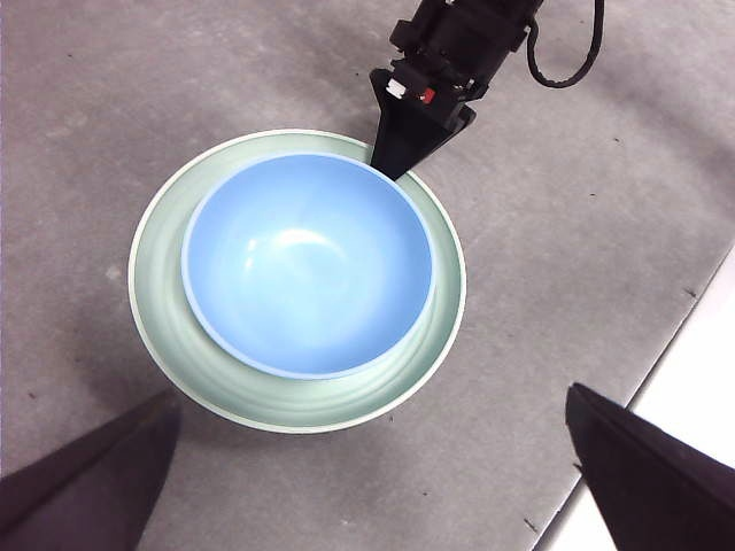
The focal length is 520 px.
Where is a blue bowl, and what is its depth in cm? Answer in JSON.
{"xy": [307, 272], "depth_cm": 32.7}
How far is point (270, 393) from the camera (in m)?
0.270
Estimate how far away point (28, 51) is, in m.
0.427
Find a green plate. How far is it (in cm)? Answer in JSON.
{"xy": [254, 398], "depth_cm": 26.7}
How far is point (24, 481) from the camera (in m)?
0.082
